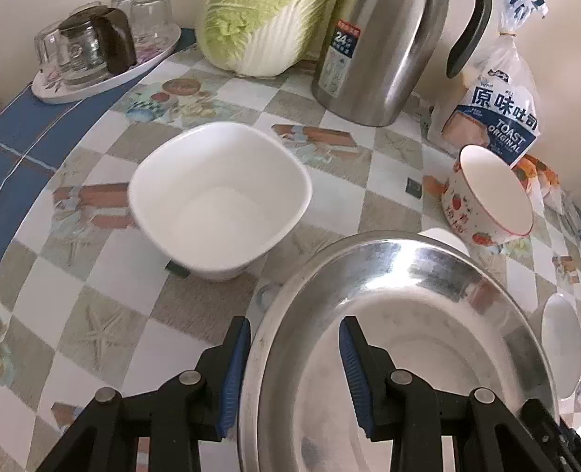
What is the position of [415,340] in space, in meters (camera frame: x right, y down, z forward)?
(0.081, 0.067, 0.164)

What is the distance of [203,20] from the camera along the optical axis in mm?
251

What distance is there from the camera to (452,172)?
10.01 inches

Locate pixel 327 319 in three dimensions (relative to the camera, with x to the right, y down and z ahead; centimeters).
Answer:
(2.1, 4.7, 15.5)

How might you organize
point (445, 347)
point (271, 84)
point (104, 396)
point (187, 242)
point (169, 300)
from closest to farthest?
point (104, 396)
point (445, 347)
point (169, 300)
point (187, 242)
point (271, 84)

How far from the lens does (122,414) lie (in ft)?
0.193

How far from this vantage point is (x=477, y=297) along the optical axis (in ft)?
0.578

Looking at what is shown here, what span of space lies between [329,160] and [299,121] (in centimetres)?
6.6

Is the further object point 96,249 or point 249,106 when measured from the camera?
point 249,106

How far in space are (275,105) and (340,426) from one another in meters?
0.327

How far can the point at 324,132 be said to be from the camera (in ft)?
1.017

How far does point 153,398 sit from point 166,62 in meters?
0.429

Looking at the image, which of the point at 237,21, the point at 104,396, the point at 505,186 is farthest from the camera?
the point at 505,186

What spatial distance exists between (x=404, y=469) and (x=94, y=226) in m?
0.265

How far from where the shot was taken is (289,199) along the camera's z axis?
0.643 ft

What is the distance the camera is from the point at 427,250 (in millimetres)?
170

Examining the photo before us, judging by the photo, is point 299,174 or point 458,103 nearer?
point 299,174

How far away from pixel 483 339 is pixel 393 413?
16.2 centimetres

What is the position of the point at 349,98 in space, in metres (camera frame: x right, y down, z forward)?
(0.070, -0.166, 0.310)

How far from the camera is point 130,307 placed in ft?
0.609

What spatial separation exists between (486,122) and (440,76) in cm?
15.5

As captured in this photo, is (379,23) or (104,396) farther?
(379,23)

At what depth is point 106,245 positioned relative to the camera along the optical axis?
204 millimetres
